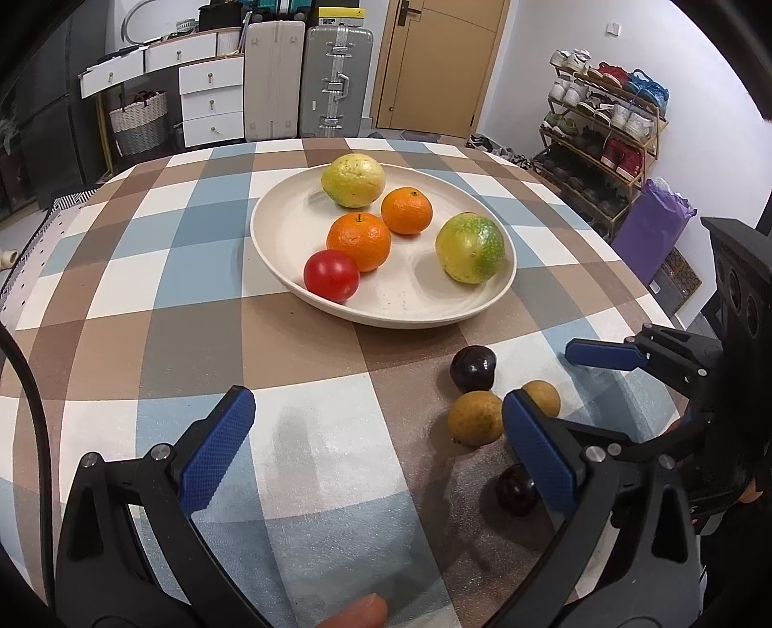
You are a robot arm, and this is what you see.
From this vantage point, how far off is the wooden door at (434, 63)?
Approximately 66.1 inches.
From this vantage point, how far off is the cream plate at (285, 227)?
Approximately 9.3 inches.
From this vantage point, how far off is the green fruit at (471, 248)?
Approximately 7.6 inches.
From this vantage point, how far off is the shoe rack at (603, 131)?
Approximately 43.6 inches.
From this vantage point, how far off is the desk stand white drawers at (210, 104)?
Approximately 44.7 inches.
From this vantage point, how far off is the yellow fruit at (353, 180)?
Approximately 9.5 inches.
